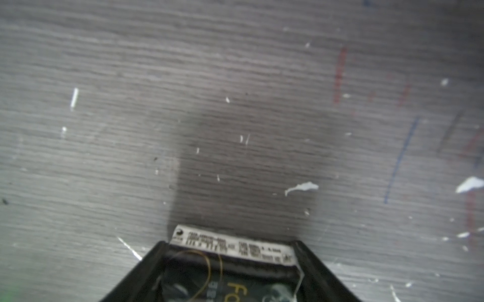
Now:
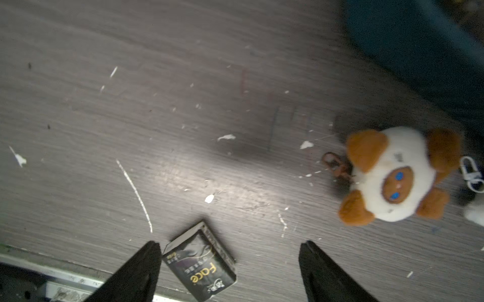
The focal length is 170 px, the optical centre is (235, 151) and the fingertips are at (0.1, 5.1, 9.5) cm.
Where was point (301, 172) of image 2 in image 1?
[449, 231]
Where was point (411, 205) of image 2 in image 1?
out of view
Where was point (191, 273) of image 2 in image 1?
out of view
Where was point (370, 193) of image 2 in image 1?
out of view
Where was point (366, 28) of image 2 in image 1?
out of view
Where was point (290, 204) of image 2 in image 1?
[416, 279]
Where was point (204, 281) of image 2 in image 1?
out of view
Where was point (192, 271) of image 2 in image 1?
out of view
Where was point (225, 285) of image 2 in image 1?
out of view
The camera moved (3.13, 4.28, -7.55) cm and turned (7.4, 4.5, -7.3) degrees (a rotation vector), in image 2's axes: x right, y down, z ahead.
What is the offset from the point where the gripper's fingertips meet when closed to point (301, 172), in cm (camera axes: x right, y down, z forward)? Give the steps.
Same point in image 1: (449, 231)
Lens distortion: small
Corrected for the turn = (449, 231) rotated by (-7.4, -4.5, 7.3) degrees = (420, 277)
Shift in x = 420 - 301 = 119 px
Pixels from centre = 420 - 235 = 185 px
Depth = (focal length * move right - pixels from centre * move ahead) / shift = (170 * 3.13 - 185 * (-7.55)) / 119 = (532.1 - (-1396.75)) / 119 = 1928.85 / 119 = 16.2 cm
Right of the camera ~ 6.3 cm
Down from the camera ~ 1.8 cm
Offset = (right, down, depth) - fingertips = (6.3, 1.8, 16.2) - (0.1, 5.1, 9.5) = (6.2, -3.3, 6.7) cm
Is that point where the fingertips would close? no
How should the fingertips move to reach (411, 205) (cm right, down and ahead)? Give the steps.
Same point in image 1: out of view, so can't triangulate
Depth by eye ~ 12.8 cm
Right of the camera ~ 13.4 cm
Down from the camera ~ 3.8 cm
Offset = (right, down, depth) - fingertips = (13.4, 3.8, 12.8) - (0.1, 5.1, 9.5) = (13.3, -1.3, 3.3) cm
Is that point where the fingertips would close? no
